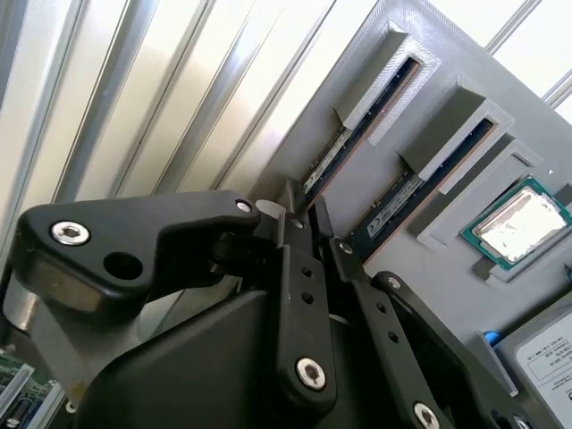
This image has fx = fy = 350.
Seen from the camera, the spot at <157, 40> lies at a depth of 13.7 centimeters.
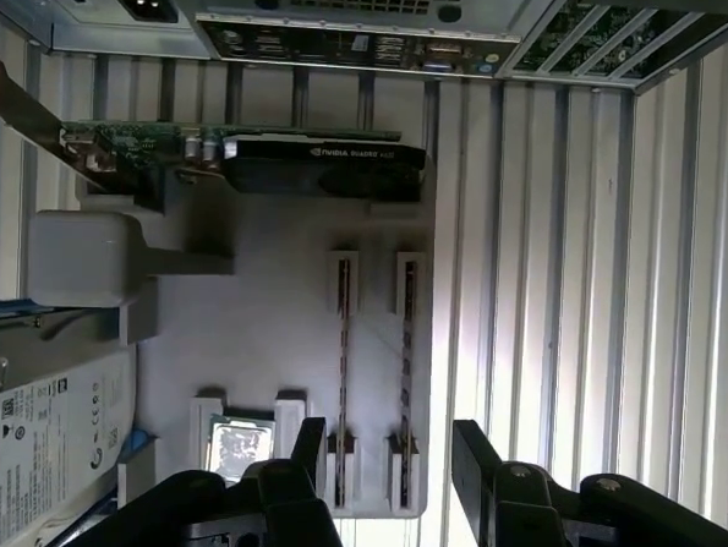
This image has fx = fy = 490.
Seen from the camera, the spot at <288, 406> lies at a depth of 26.9 centimeters.
